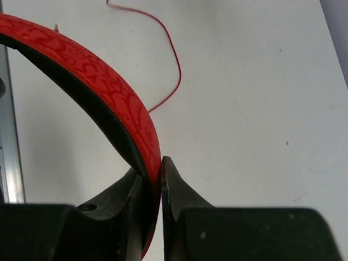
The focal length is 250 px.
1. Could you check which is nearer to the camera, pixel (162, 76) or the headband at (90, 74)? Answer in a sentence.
Of the two, pixel (162, 76) and the headband at (90, 74), the one nearest the camera is the headband at (90, 74).
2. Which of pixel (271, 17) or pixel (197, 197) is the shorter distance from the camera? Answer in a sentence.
Of pixel (271, 17) and pixel (197, 197), the lower depth value goes to pixel (197, 197).
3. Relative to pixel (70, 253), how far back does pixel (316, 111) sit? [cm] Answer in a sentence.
Behind pixel (70, 253), at a greater camera distance, sits pixel (316, 111), by 52.1 cm.
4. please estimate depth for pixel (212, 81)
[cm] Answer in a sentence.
Pixel (212, 81) appears at a camera distance of 49.1 cm.
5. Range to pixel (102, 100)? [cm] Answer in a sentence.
Pixel (102, 100) has a depth from the camera of 9.9 cm.
